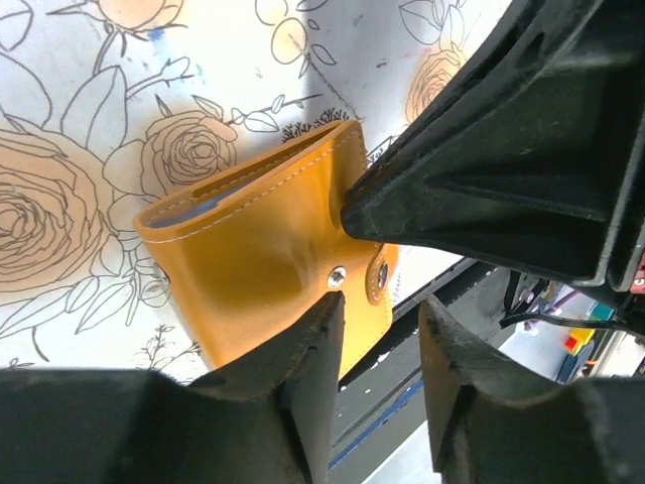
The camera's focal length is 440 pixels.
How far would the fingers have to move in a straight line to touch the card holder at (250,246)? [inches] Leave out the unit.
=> 1.9
